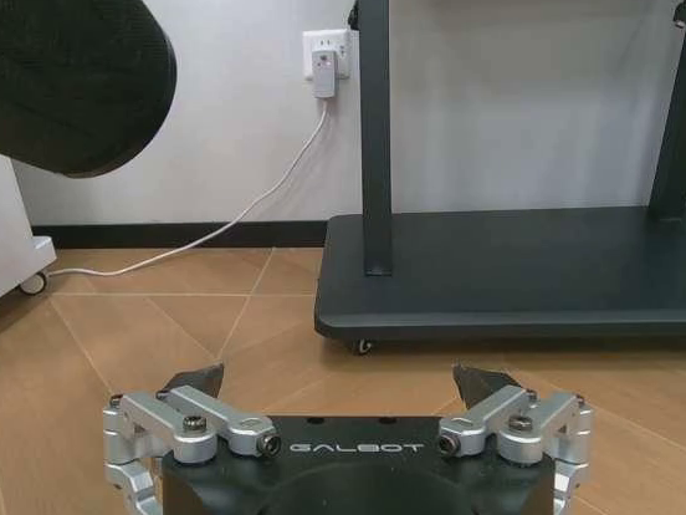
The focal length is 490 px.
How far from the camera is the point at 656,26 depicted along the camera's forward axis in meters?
0.88

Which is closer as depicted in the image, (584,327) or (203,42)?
(584,327)

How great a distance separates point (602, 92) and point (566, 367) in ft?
1.83

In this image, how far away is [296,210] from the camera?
3.443 feet

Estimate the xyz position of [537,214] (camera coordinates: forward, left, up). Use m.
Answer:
(0.951, -0.371, 0.082)

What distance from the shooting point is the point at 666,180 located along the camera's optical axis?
87.2cm

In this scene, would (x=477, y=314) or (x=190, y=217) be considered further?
(x=190, y=217)

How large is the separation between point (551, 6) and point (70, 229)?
3.583 ft

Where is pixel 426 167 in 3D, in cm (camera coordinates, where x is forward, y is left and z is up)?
(99.4, -16.8, 18.1)

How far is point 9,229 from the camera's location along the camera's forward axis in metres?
0.78

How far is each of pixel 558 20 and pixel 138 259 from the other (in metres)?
0.94

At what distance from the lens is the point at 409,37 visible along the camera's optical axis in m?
0.91

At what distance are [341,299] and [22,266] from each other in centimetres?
57.7

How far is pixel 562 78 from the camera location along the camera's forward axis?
0.92 metres

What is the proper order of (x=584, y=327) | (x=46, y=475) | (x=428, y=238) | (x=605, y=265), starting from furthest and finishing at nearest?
(x=428, y=238) > (x=605, y=265) > (x=584, y=327) > (x=46, y=475)

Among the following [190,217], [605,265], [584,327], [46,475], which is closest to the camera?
[46,475]

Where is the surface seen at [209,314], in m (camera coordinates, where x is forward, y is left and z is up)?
(0.808, 0.226, -0.096)

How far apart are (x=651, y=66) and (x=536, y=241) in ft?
1.32

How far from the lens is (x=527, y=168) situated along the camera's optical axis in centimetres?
98.3

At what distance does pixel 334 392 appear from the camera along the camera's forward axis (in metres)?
0.61

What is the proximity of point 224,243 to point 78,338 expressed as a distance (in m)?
0.40

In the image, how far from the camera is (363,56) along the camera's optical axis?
65.8cm

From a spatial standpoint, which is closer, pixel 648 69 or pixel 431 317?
pixel 431 317
